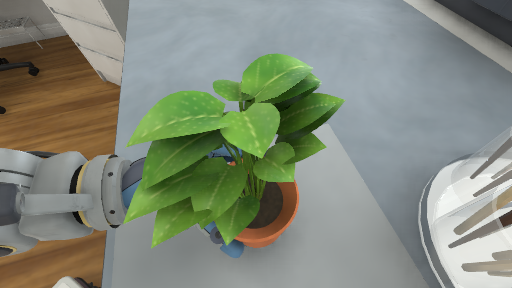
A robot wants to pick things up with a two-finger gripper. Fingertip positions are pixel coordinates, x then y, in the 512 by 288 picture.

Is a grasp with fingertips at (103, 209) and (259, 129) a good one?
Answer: No

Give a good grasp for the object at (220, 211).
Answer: [[216, 95], [315, 168]]

